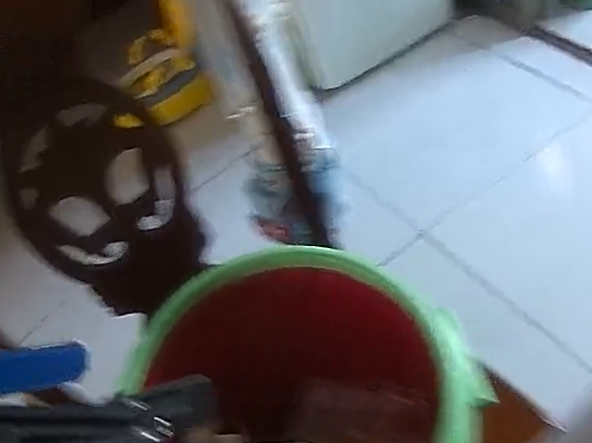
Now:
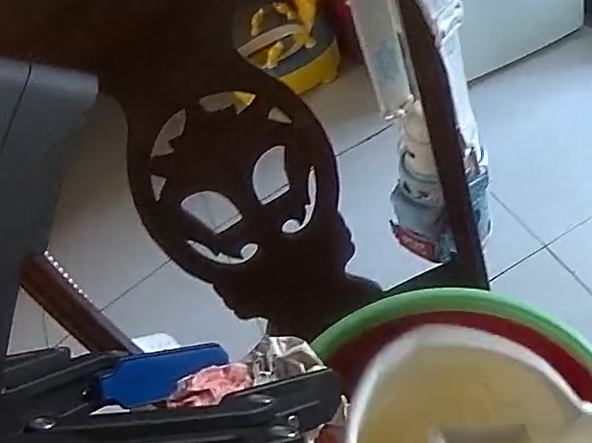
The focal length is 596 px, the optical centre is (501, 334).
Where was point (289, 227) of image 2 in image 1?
[148, 224]
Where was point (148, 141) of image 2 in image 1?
[17, 158]
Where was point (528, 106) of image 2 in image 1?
[401, 103]
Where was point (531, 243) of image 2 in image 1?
[408, 232]
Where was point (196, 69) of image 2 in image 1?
[53, 86]
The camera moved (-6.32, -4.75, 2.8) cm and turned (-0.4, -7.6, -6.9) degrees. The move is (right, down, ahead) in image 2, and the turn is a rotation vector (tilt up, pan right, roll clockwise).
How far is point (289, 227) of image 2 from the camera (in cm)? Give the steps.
Same point in image 1: (148, 224)
Lens distortion: too large to triangulate
Depth ≈ 48.6 cm
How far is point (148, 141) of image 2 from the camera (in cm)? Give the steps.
Same point in image 1: (17, 158)
Lens distortion: too large to triangulate
Depth ≈ 36.1 cm
